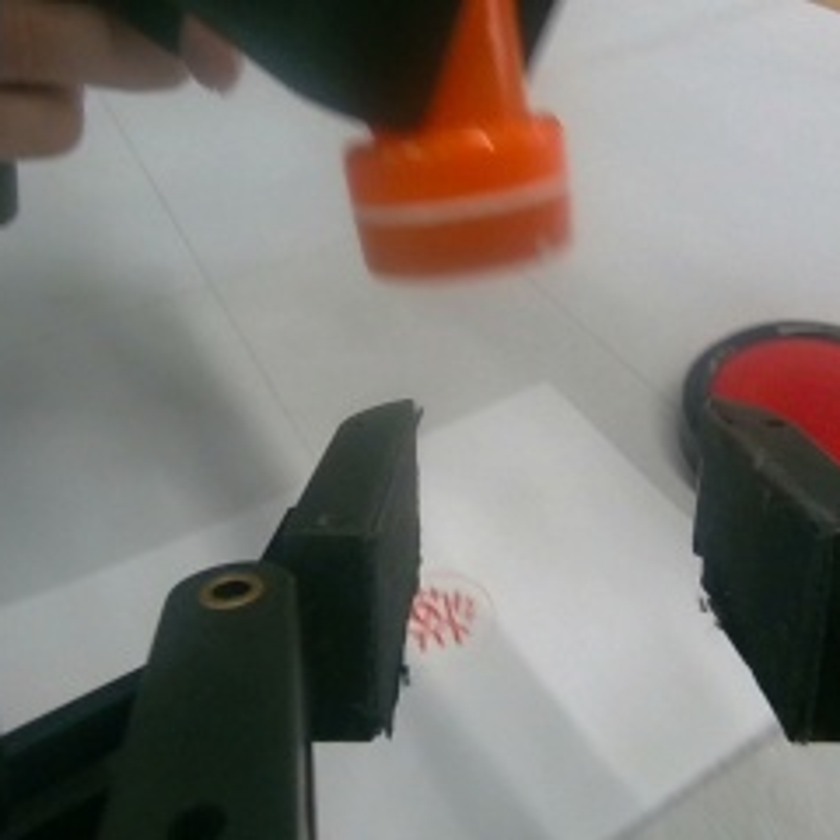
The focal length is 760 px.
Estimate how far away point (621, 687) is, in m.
0.151
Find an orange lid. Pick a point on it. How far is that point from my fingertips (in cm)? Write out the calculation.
Where the fingertips would meet: at (552, 463), depth ≈ 11.2 cm
Orange lid: at (460, 197), depth ≈ 8.1 cm
Ahead = object depth - fingertip depth = 8.1 - 11.2 = -3.1 cm
Right of the fingertips ≈ -1.2 cm
Down from the fingertips ≈ -3.0 cm
Distance = sqrt(ahead^2 + right^2 + down^2) = sqrt((-3.1)^2 + (-1.2)^2 + (-3.0)^2) = 4.5 cm
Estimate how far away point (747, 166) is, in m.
0.306
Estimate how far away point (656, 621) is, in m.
0.161
